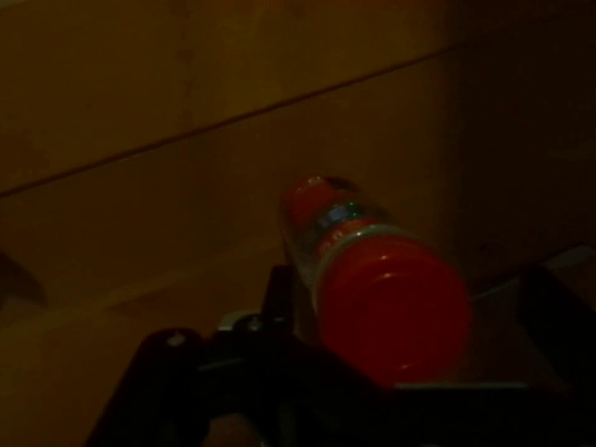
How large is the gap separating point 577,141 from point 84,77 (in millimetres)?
299

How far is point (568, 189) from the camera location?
11.90 inches

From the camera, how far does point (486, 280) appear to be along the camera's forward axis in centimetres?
31.5

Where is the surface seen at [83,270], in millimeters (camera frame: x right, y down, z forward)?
(-123, 27, 270)

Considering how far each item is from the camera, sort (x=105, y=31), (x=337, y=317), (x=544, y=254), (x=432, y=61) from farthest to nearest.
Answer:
(x=544, y=254) → (x=432, y=61) → (x=105, y=31) → (x=337, y=317)

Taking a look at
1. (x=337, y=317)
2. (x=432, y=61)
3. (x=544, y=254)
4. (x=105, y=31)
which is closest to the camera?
(x=337, y=317)

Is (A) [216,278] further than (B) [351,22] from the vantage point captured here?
Yes

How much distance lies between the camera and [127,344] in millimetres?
289

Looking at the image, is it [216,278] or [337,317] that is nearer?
[337,317]

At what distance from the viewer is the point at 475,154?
0.933 ft

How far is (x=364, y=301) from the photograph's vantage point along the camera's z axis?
0.144 m

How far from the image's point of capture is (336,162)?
0.272m

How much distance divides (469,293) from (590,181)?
0.113m

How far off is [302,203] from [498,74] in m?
0.151

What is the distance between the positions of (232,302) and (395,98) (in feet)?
0.525

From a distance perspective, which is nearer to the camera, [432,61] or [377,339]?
[377,339]

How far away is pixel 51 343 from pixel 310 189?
0.183m

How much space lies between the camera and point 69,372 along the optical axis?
28.8cm

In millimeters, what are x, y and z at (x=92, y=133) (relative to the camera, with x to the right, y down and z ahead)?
(-108, -48, 247)

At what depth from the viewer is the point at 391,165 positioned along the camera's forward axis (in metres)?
0.278

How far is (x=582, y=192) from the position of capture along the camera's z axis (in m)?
0.304

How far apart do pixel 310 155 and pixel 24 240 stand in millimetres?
165

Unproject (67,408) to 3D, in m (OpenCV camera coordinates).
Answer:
(-0.145, 0.117, 0.296)
